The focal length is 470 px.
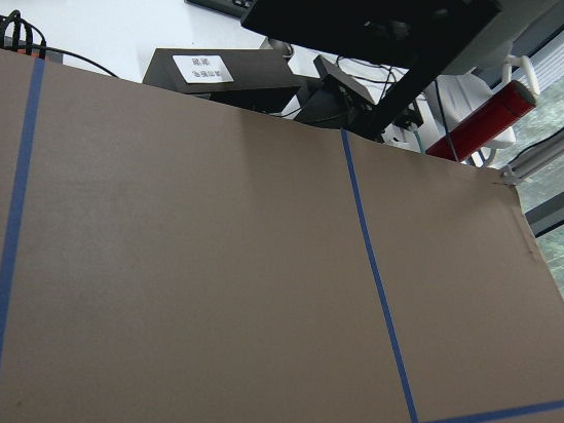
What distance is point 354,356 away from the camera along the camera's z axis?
0.517 metres

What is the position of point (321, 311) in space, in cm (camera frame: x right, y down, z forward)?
(4.3, 11.0, 52.4)

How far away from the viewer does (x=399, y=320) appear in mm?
575

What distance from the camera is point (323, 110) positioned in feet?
2.650

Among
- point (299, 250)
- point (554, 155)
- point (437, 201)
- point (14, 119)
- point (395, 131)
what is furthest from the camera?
point (395, 131)

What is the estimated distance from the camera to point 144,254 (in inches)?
17.89

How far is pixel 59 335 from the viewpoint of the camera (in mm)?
384

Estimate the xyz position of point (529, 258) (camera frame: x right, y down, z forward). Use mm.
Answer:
(414, 78, 787)

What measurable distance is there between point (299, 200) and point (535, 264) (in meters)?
0.460

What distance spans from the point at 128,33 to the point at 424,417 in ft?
2.194

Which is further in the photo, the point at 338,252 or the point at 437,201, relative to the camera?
the point at 437,201

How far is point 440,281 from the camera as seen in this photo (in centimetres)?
64.7

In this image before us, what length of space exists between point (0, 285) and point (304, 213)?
1.076 feet

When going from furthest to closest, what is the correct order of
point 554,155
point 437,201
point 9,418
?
point 554,155
point 437,201
point 9,418

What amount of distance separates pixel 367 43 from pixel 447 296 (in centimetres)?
40.4

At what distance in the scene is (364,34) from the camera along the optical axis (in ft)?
2.366

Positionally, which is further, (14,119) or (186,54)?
(186,54)

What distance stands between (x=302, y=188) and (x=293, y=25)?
0.243m

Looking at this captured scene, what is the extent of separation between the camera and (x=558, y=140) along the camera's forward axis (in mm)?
781

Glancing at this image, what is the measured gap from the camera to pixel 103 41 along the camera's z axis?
27.27 inches

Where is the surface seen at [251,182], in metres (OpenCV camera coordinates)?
(-0.037, -0.035, 0.566)

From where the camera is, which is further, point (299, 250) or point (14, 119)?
point (299, 250)

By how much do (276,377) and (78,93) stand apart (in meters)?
0.358
